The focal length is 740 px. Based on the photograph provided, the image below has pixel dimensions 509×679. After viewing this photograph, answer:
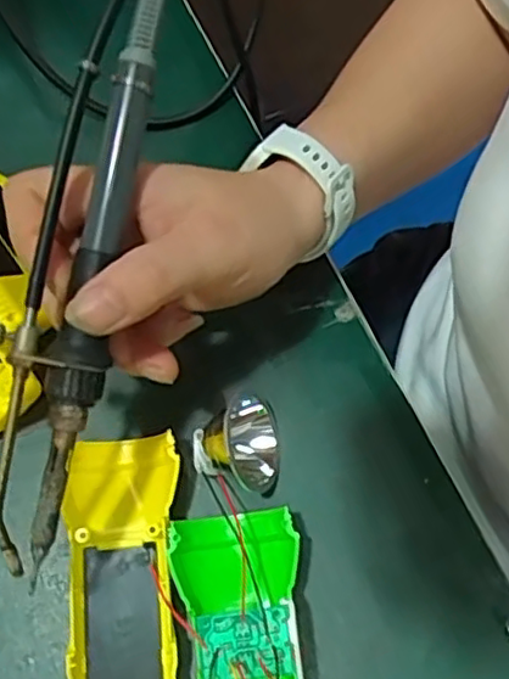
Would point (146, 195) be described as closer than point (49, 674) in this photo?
Yes

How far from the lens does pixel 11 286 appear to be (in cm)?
31.6

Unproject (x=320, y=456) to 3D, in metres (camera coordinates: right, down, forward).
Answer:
(0.030, 0.053, 0.333)

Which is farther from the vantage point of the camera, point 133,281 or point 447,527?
point 447,527

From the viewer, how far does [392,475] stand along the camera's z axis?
331 mm

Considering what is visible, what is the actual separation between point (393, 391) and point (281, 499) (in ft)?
0.24

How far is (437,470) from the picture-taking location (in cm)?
33.4

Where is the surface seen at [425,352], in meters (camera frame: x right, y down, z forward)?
(0.100, 0.008, 0.432)

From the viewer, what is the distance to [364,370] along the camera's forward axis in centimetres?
34.9

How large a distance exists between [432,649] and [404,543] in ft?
0.15

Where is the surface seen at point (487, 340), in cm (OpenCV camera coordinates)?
(9.0, 0.0, 28.5)

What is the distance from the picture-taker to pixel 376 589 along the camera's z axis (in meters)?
0.31

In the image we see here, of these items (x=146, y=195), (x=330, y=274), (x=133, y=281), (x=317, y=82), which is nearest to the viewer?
(x=133, y=281)

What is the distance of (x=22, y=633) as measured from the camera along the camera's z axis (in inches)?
12.24

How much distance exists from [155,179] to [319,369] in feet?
0.40

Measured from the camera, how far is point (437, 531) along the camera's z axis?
12.71 inches

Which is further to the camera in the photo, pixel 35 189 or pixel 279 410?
pixel 279 410

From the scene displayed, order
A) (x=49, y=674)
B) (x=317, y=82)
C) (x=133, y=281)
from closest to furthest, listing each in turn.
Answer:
1. (x=133, y=281)
2. (x=49, y=674)
3. (x=317, y=82)

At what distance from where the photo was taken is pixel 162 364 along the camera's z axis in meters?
0.28

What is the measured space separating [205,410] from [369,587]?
0.352 ft

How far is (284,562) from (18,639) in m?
0.12

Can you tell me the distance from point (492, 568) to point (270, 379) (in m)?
0.13

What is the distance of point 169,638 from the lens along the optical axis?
295 millimetres
